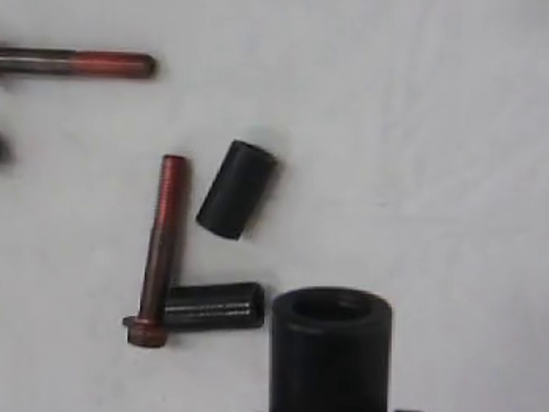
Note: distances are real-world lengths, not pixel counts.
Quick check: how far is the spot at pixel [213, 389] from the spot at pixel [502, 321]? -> ~10.2 centimeters
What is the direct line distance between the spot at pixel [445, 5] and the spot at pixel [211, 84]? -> ~7.7 centimeters
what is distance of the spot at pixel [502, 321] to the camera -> ~23.9 centimeters
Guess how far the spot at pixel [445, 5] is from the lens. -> ~22.7 centimeters
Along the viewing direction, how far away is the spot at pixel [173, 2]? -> ~24.9 centimeters
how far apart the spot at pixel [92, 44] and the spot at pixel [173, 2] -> ~3.2 centimeters
